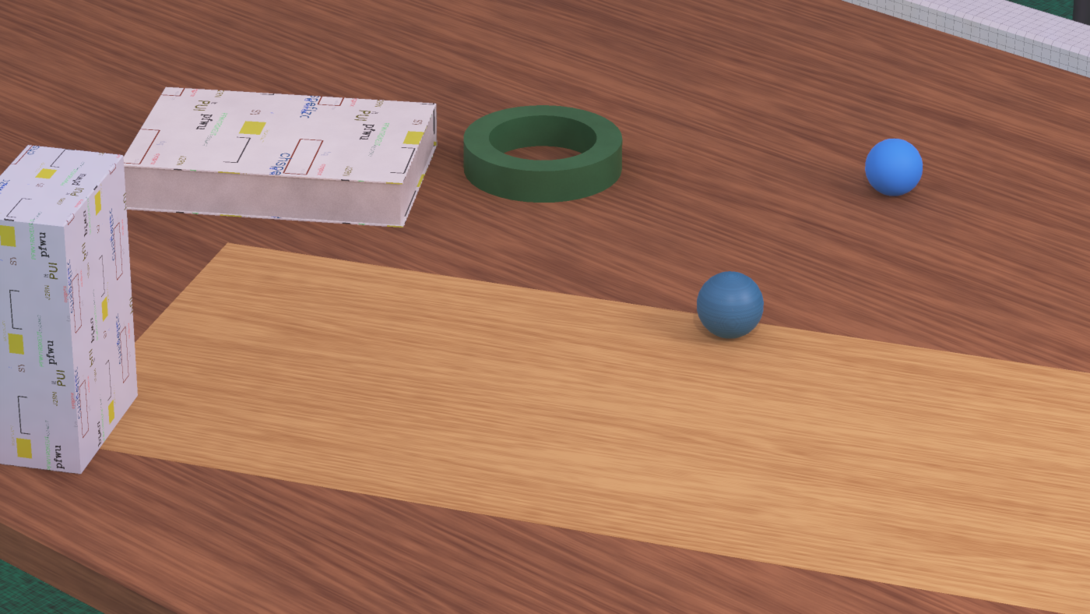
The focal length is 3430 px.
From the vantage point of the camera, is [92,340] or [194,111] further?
[194,111]

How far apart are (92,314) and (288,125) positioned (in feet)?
1.345

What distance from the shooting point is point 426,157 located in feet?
7.944

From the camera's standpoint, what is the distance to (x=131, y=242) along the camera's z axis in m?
2.312

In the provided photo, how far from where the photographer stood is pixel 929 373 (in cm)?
215.0

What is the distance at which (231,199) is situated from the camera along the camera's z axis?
2.345 meters

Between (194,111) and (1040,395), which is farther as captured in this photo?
(194,111)

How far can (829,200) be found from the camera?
2373 mm

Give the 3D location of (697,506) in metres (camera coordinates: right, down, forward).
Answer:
(0.089, 0.116, 2.005)

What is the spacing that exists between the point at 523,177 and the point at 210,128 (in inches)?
8.85

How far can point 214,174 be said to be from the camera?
2.338m

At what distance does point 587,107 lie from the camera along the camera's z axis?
2.513 meters

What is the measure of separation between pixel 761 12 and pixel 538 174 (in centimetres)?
38.5

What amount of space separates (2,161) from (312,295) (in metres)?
0.311

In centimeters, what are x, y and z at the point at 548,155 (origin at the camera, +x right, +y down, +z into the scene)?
(0.2, -10.8, 243.8)

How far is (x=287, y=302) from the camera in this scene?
2.234 meters

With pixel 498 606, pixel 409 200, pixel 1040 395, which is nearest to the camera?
pixel 498 606
